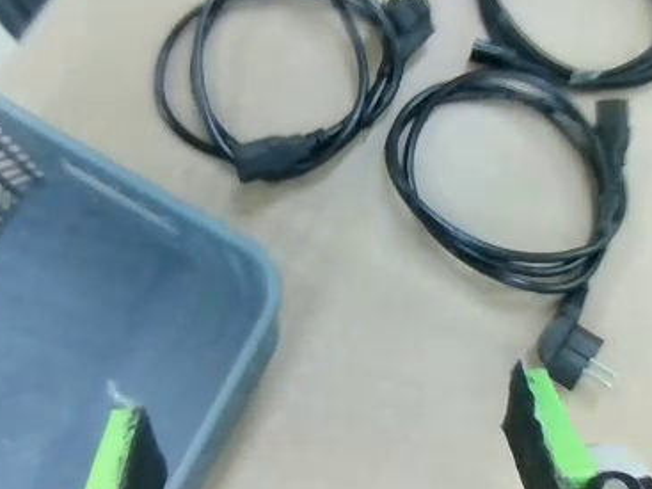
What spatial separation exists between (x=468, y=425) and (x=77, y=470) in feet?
0.808

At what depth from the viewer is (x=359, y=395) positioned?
382 millimetres

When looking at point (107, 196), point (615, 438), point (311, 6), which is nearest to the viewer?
point (107, 196)

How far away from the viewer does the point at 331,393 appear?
38.2cm

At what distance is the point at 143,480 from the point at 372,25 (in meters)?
0.379

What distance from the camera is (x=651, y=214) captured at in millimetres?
403

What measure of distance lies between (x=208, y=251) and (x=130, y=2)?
0.239 m

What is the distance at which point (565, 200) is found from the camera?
40.7 cm

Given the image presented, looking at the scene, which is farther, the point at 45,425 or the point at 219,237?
the point at 45,425

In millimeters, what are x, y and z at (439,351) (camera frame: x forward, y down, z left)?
(386, 65, -69)

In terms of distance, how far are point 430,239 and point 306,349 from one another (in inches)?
4.09

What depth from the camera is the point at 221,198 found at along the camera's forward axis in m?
0.413

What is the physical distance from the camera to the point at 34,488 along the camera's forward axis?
0.368m

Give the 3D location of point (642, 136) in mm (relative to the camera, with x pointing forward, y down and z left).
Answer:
(417, -77, -224)

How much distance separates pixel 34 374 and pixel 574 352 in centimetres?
33.8

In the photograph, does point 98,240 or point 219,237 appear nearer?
point 219,237

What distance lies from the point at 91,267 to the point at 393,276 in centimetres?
19.4

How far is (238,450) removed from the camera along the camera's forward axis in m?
0.375

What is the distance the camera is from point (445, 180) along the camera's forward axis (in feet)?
1.350

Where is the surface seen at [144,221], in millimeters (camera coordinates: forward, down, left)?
(357, -13, 103)

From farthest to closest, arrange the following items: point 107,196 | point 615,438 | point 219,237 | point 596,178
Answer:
point 596,178 > point 615,438 > point 107,196 > point 219,237

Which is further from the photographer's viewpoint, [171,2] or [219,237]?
[171,2]

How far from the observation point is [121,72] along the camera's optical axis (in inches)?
17.20
